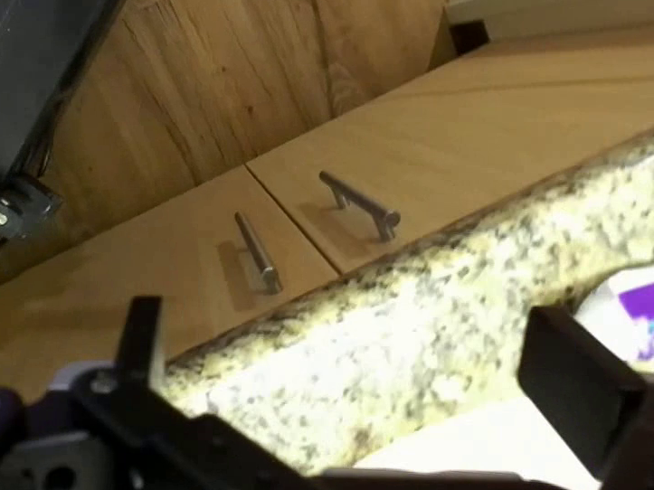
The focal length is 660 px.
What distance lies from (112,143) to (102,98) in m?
0.08

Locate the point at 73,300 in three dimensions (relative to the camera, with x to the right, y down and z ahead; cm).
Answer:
(-28.8, 6.4, 72.5)

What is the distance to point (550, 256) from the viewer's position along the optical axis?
0.39 metres

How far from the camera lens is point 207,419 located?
0.10m

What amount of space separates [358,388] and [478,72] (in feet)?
2.17

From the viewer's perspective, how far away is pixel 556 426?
15.4cm

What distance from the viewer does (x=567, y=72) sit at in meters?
0.75

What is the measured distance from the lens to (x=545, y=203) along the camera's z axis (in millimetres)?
388

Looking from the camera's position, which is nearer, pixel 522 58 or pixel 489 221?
pixel 489 221

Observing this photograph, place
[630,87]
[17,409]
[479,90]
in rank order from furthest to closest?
1. [479,90]
2. [630,87]
3. [17,409]

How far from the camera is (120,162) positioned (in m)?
1.23

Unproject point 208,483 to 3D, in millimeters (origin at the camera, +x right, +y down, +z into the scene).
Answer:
(-15, 30, 83)

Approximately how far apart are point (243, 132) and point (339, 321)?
0.95 metres

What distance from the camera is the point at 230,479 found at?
8.4 centimetres

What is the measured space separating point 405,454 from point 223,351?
0.12 m

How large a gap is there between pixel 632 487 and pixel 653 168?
1.093ft

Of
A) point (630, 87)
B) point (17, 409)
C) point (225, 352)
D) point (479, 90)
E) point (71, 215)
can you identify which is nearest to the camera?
point (17, 409)

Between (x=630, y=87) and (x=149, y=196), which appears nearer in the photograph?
(x=630, y=87)

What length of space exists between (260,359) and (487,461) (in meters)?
0.15

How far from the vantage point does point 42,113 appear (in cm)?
39.8

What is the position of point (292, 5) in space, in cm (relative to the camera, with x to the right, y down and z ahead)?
(-6.6, -44.6, 124.3)

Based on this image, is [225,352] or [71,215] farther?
[71,215]

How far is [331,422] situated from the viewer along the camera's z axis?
386mm
